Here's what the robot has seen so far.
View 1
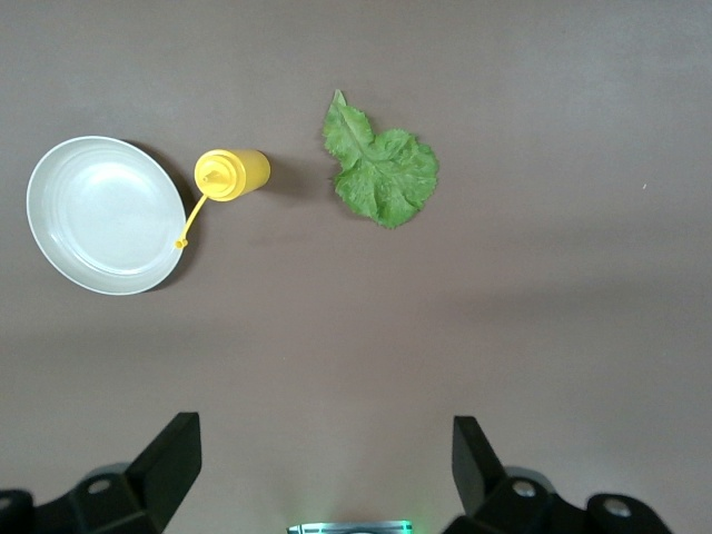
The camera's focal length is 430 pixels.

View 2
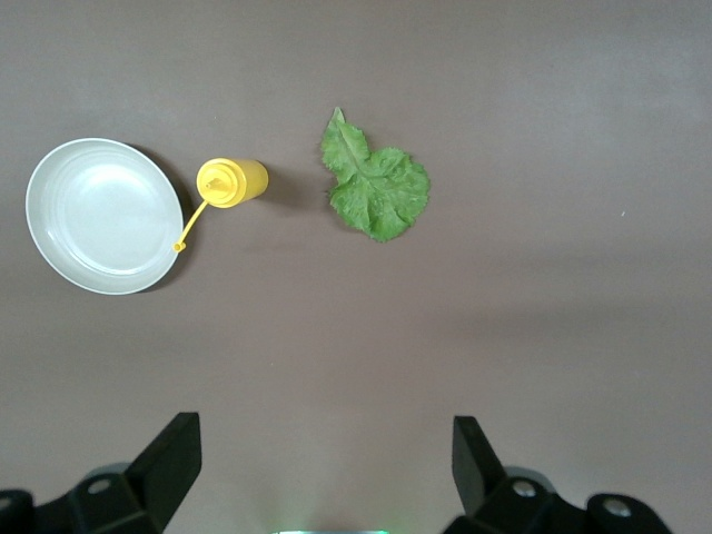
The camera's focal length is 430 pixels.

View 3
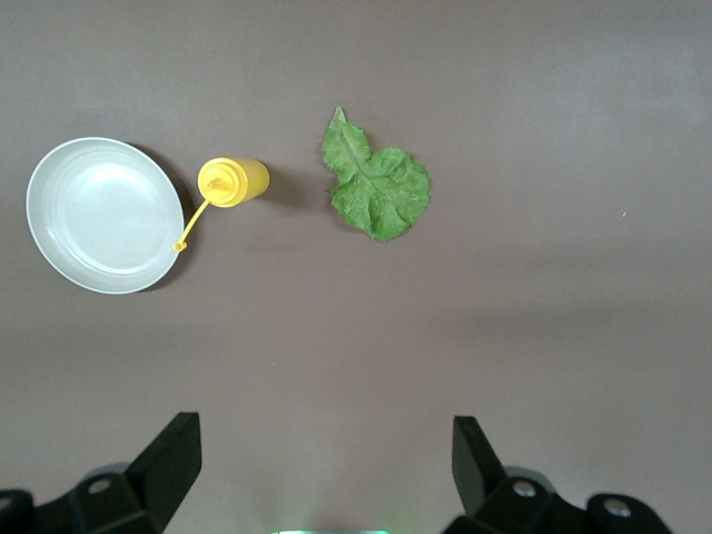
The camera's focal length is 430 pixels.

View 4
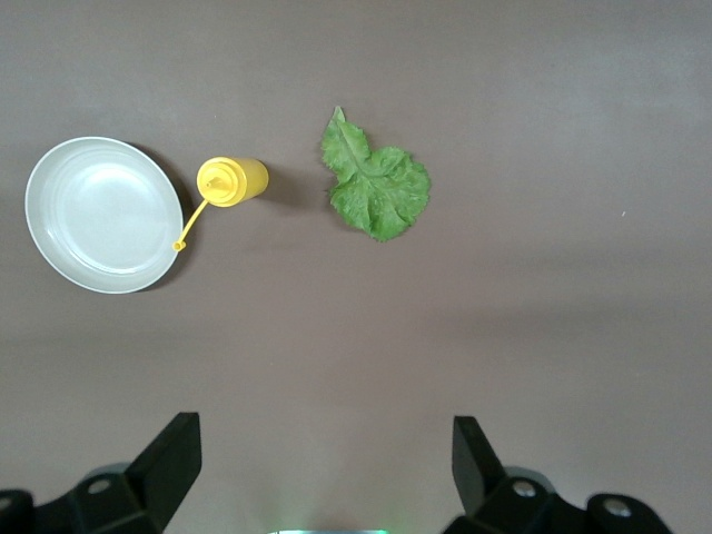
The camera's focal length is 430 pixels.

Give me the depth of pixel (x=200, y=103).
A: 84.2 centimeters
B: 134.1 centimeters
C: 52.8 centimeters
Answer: C
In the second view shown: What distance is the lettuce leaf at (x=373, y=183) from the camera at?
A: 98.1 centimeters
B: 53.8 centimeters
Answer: B
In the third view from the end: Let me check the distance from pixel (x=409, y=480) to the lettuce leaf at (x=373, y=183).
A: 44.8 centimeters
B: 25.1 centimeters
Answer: A
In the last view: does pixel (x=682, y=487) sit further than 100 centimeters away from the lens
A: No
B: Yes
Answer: A
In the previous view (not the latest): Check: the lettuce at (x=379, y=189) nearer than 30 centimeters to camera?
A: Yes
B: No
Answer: B
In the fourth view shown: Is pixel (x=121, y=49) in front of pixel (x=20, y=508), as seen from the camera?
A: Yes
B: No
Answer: B
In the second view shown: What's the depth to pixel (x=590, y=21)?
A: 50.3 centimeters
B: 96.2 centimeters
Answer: A
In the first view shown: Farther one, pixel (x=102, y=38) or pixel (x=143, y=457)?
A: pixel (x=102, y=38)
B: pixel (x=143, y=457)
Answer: A
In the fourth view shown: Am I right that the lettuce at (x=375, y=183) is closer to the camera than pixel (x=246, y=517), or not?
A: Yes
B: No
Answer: A
